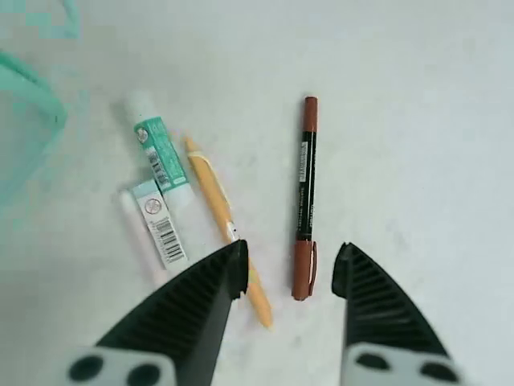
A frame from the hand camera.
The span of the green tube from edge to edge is 0.019 m.
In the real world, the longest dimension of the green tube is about 0.091 m.
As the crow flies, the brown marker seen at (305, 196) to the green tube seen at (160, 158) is 0.107 m.
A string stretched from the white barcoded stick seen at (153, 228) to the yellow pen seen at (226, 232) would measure 0.051 m.
